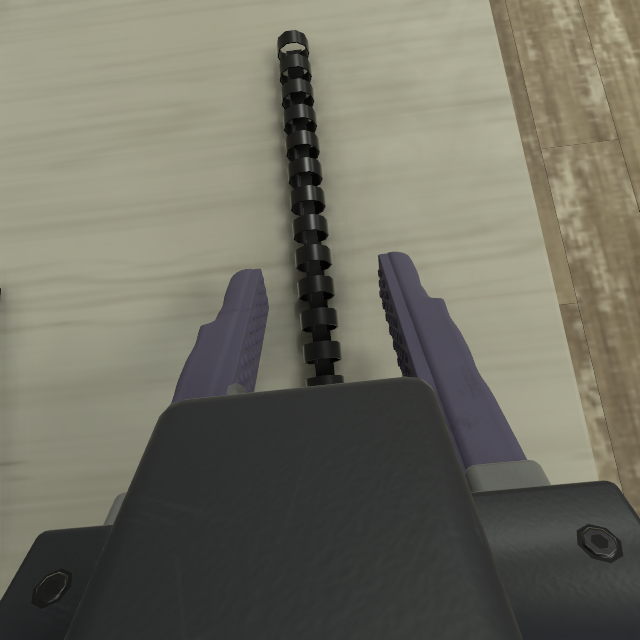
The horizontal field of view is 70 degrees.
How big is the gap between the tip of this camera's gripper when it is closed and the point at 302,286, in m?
0.03

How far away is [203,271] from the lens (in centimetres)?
21.1

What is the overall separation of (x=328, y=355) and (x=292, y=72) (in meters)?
0.15

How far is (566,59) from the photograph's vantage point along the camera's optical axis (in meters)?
1.20

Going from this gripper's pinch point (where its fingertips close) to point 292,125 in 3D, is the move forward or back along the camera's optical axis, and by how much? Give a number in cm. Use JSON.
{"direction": "forward", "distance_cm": 5.5}

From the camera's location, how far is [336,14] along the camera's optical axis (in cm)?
23.9

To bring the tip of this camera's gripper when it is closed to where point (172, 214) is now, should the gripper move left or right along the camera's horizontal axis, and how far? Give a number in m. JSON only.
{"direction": "left", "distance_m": 0.072}

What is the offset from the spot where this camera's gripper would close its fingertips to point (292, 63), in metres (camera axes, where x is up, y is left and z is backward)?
(0.107, 0.014, -0.047)

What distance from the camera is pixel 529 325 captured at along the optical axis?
0.635 ft

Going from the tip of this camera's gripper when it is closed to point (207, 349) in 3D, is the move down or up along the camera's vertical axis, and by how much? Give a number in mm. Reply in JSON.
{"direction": "down", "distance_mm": 22}

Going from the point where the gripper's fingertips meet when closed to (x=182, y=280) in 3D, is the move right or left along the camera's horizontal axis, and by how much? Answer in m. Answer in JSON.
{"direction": "left", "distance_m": 0.065}

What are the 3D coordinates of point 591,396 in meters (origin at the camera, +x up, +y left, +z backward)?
(-0.169, -0.598, -1.001)

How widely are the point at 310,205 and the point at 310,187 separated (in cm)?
1.5

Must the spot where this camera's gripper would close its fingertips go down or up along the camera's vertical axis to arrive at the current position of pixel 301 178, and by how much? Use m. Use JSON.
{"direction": "up", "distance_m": 0.053}

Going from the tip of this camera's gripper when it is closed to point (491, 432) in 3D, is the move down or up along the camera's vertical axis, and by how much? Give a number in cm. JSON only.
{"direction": "down", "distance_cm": 3.5}

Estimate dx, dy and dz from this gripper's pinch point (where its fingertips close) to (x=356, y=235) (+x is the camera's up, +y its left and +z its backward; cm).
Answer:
(2.5, -1.6, -4.1)

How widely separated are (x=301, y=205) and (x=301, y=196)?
0.047 ft

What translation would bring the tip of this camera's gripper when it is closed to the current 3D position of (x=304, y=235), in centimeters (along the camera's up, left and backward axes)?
(2.5, 0.8, -4.1)

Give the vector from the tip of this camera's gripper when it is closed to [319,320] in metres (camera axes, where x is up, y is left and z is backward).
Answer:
(-0.014, 0.001, -0.017)

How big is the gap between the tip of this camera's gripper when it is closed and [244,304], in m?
0.04
